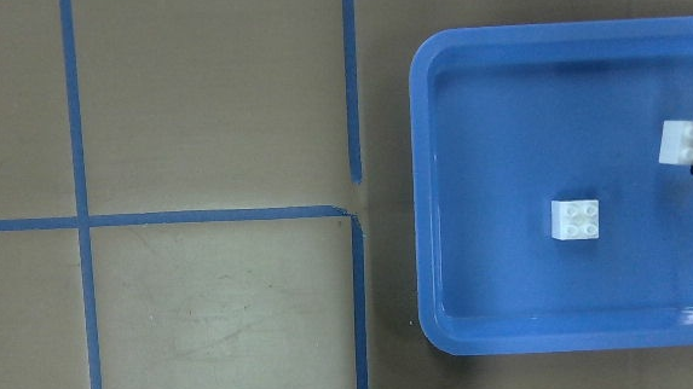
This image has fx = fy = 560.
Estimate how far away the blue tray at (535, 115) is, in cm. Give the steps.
Physical size ≈ 26.2 cm
Edges: (558, 24), (570, 349)
Apparent size = √((570 − 558)² + (349 − 24)²) = 325 px
Depth = focal length × physical size ÷ apparent size = 560 × 26.2 ÷ 325 = 45.1 cm
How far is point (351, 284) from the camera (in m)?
0.496
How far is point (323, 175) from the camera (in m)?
0.488
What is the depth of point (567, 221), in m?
0.465
